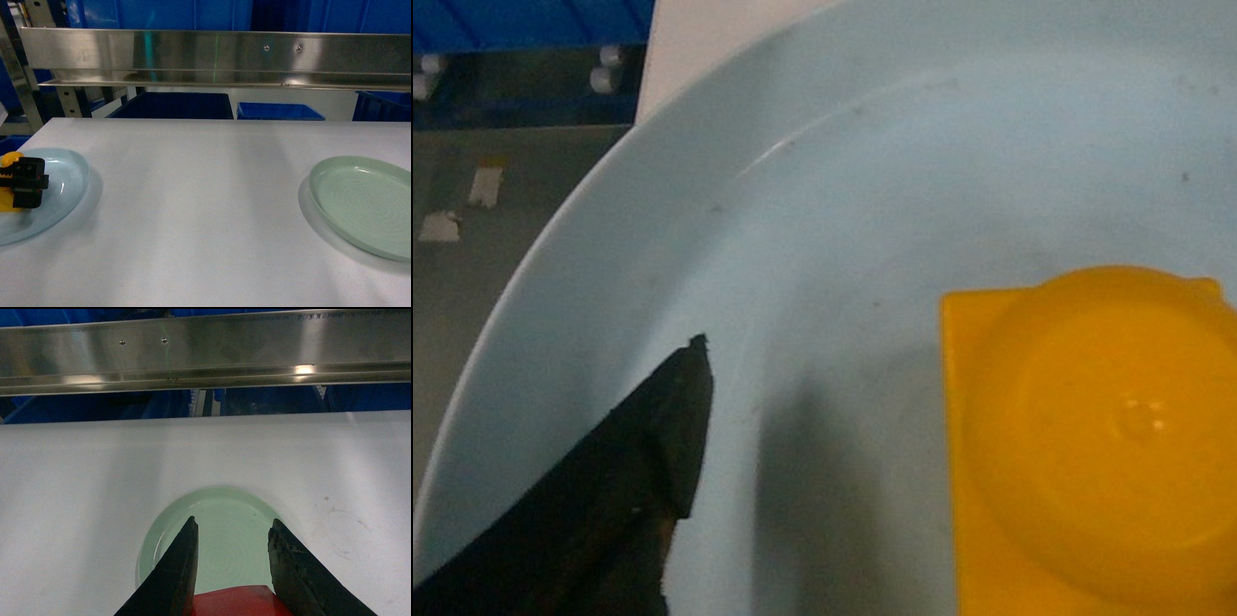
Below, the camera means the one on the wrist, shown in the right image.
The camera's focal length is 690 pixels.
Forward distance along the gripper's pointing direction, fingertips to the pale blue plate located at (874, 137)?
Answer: 41 mm or so.
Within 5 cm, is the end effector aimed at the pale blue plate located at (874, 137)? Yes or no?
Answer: Yes
